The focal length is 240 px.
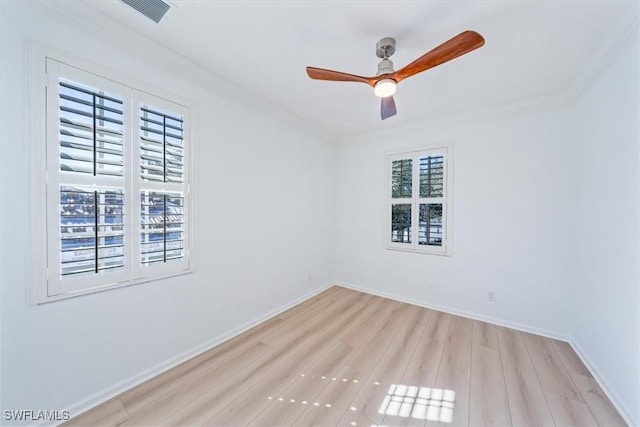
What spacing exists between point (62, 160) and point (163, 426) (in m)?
1.77

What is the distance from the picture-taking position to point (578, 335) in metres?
2.39

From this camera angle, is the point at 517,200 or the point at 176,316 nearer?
the point at 176,316

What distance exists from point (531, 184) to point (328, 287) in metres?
3.10

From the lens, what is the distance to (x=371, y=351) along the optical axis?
7.73 ft

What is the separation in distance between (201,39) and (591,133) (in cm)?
339

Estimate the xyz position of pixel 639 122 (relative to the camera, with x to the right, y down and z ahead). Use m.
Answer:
(2.02, -0.58, 1.54)

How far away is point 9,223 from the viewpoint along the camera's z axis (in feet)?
4.43

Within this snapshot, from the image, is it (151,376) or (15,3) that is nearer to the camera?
(15,3)

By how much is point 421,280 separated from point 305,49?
315cm

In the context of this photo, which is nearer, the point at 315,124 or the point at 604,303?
the point at 604,303

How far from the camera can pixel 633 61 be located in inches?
62.8

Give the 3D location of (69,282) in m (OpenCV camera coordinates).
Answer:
(-1.59, 0.44, 1.55)

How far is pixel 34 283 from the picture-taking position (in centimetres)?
142

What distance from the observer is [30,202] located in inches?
55.4

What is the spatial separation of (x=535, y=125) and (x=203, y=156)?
3564 millimetres

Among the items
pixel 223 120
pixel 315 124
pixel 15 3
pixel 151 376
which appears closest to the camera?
pixel 15 3

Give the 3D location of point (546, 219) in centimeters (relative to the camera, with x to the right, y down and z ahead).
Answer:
(249, 7, 268)

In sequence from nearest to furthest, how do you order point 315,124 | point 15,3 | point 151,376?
point 15,3
point 151,376
point 315,124

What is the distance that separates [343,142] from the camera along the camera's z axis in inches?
167

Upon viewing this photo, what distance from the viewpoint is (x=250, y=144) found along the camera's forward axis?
276cm

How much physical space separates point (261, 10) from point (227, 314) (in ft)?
8.57

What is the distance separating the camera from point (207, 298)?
2.35m
